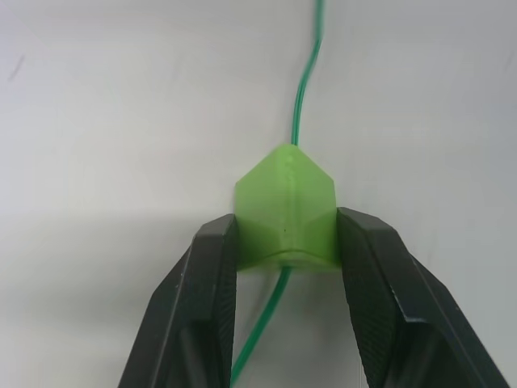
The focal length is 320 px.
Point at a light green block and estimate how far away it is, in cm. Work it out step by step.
Position in the image: (287, 211)
Opposite edges: (282, 145), (287, 265)
Apparent size = sqrt((287 - 282)^2 + (265 - 145)^2) = 120 px
Physical size ≈ 3.5 cm
Distance = focal length * physical size / apparent size = 320 * 3.5 / 120 = 9.3 cm
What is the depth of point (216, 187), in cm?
11.2
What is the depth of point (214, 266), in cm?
6.7
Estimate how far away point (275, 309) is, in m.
0.095
